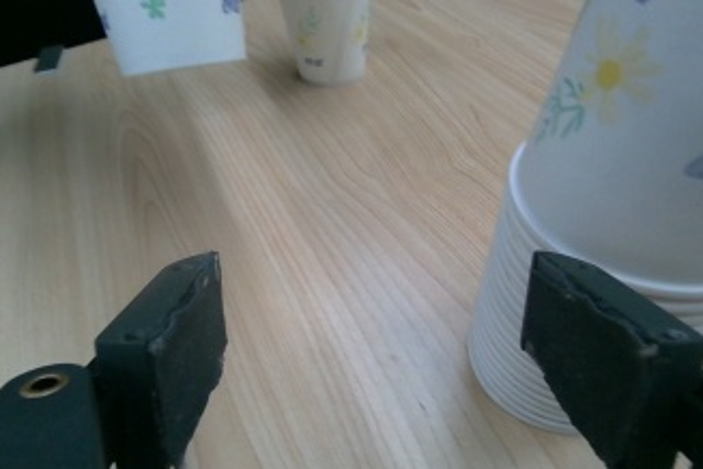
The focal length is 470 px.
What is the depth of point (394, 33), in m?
0.404
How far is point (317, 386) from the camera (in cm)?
20.3
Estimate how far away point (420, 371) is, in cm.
20.4
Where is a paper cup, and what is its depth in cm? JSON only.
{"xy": [325, 22], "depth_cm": 31.9}
